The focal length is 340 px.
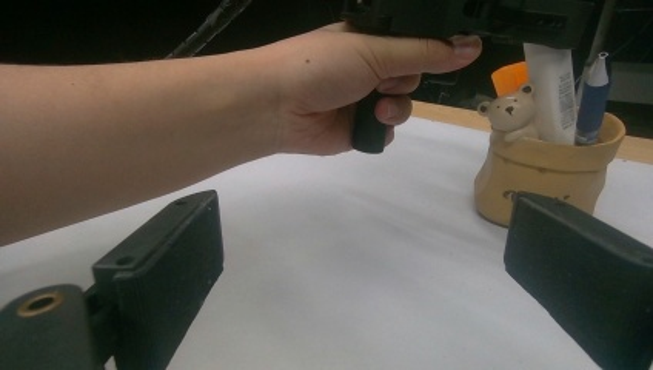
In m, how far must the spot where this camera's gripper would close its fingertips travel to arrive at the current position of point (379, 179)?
0.232

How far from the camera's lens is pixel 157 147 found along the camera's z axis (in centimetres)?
18.1

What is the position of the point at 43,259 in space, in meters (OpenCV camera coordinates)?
(-0.256, 0.068, 0.300)

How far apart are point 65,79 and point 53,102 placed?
1.5 cm

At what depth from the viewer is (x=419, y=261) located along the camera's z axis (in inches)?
9.55

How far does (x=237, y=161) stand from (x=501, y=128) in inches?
6.83

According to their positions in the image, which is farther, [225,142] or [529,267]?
[225,142]

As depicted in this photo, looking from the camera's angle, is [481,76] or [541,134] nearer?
[541,134]

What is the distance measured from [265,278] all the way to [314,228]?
62 mm

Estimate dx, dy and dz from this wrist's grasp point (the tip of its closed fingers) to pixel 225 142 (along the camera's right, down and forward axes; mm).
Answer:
(-68, -31, 84)

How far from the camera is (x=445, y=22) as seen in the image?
17.1 cm

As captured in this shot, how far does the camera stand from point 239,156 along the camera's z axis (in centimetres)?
20.6

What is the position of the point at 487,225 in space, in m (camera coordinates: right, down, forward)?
(0.127, 0.032, 0.263)

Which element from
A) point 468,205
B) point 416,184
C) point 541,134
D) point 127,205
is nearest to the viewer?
point 127,205

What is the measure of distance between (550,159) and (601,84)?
0.162 ft

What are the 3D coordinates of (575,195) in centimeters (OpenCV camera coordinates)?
(16.4, 0.7, 21.9)

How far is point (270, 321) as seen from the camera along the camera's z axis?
8.55 inches

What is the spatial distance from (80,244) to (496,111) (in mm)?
370

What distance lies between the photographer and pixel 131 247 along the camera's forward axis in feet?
0.217

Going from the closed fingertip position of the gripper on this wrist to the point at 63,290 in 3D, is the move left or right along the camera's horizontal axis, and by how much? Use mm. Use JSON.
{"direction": "left", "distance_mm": 54}

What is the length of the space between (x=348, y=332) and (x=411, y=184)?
0.167 m

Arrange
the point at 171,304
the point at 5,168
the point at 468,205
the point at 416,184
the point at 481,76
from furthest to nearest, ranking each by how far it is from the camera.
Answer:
the point at 481,76 > the point at 416,184 > the point at 468,205 > the point at 5,168 > the point at 171,304

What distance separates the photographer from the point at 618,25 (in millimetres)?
1277

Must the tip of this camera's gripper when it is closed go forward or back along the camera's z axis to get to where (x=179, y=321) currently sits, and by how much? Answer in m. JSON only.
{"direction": "back", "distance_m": 0.040}

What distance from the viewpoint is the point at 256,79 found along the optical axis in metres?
0.186

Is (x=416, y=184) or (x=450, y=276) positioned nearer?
(x=450, y=276)

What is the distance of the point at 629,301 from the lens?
6.4 centimetres
